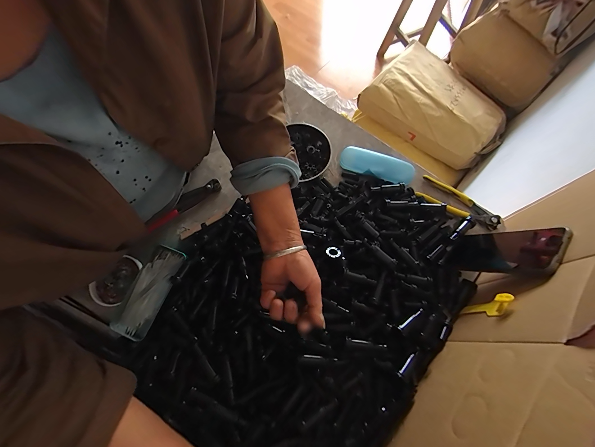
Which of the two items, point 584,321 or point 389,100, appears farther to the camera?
point 389,100

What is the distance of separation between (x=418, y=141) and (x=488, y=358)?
3.811ft

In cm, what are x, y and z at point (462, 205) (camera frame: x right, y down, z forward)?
(34.0, -3.7, 52.8)

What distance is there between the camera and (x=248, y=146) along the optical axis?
1.053 feet

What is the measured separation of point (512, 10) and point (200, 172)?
59.27 inches

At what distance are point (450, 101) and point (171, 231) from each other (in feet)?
4.230

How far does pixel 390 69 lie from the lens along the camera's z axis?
1.267 metres

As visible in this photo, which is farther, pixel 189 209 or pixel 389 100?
pixel 389 100

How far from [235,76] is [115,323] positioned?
0.435 m

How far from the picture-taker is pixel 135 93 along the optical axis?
0.646ft

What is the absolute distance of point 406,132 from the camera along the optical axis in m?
1.253

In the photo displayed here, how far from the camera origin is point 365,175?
53.4 centimetres

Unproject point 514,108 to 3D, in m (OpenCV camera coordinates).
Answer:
(1.094, -0.577, 1.289)

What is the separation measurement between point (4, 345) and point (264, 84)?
13.12 inches

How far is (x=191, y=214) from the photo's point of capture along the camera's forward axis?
1.719 ft

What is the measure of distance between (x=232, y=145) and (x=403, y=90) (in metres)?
1.191

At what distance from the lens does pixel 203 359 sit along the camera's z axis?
0.402m

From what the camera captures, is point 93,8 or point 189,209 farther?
point 189,209

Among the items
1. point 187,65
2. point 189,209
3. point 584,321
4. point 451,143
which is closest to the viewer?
point 187,65

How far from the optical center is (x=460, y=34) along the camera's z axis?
4.088ft

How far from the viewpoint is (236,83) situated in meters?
0.280

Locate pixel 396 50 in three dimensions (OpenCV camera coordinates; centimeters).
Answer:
(69.5, -121.5, 180.1)

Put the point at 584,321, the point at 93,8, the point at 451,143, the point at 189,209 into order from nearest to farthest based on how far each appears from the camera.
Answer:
the point at 93,8 < the point at 584,321 < the point at 189,209 < the point at 451,143
